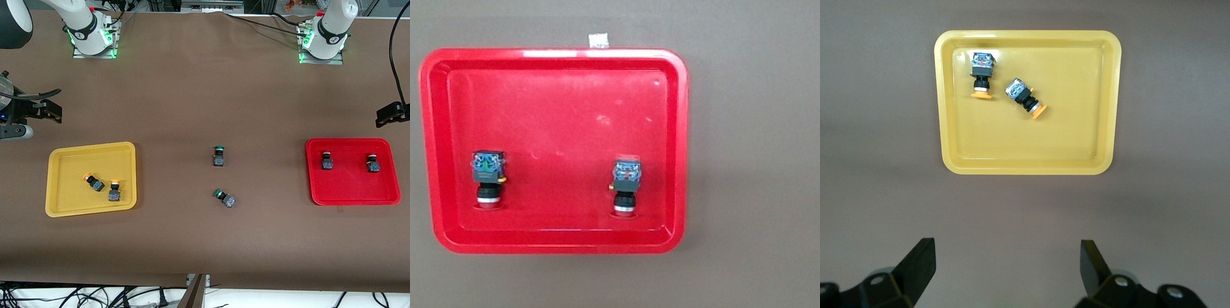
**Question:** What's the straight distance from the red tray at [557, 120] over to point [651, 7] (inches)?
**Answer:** 7.3

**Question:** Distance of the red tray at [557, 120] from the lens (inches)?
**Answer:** 21.7

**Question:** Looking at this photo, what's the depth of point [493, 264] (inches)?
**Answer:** 23.0

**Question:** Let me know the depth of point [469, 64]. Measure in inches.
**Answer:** 21.0

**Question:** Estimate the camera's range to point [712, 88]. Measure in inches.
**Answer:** 21.4

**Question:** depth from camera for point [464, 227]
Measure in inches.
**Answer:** 22.7

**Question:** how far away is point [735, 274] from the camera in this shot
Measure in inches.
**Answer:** 22.7

